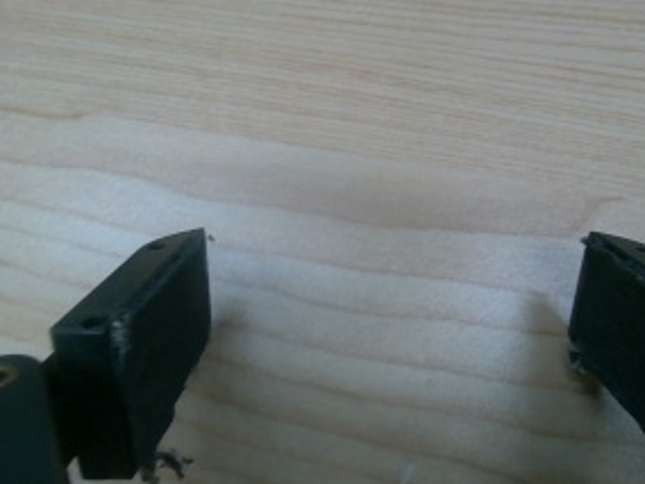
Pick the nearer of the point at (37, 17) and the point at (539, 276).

the point at (539, 276)

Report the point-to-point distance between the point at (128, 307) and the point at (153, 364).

roughly 1.0 cm

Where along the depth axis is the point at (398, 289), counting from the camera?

roughly 10.7 cm

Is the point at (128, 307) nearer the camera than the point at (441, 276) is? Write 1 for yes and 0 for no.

1

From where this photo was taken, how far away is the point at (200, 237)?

roughly 9.0 cm

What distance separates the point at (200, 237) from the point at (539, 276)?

roughly 7.2 cm

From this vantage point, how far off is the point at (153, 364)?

roughly 7.0 cm

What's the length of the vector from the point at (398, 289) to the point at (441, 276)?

roughly 1.0 cm

